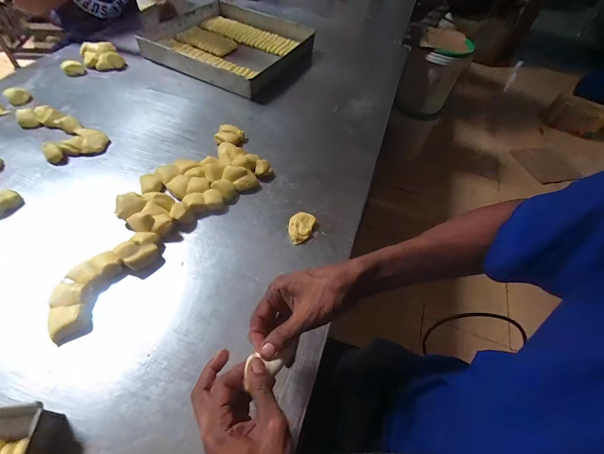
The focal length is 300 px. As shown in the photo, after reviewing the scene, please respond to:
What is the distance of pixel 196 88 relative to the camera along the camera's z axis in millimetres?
865

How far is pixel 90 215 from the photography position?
0.58 metres

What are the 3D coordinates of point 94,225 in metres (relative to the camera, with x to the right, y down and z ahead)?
(-0.387, -0.003, 0.566)

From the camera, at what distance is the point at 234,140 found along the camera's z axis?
71.8cm

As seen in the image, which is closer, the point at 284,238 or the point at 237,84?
the point at 284,238

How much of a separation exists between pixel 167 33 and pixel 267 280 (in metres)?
1.03

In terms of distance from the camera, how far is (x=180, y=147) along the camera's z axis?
2.323 ft

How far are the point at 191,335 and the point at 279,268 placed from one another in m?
0.17

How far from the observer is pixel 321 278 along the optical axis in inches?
13.17

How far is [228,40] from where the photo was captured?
1.03 meters

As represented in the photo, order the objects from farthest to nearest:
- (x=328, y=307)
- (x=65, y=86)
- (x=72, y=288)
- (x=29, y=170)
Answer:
(x=65, y=86)
(x=29, y=170)
(x=72, y=288)
(x=328, y=307)

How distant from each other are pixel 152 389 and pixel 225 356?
0.468 feet

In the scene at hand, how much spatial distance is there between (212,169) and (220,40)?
675 mm

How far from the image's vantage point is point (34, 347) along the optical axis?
0.42 metres

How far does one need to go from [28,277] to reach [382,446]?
592mm

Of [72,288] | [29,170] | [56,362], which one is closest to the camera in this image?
[56,362]

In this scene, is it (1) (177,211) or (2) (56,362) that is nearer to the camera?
(2) (56,362)

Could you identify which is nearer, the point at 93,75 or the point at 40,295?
the point at 40,295

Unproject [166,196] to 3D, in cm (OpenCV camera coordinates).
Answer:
(-26.0, -5.9, 57.8)

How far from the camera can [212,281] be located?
1.667 ft

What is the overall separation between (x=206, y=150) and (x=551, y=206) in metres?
0.65

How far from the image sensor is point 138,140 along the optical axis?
2.336ft

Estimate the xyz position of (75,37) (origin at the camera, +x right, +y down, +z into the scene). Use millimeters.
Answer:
(-894, -745, 1192)
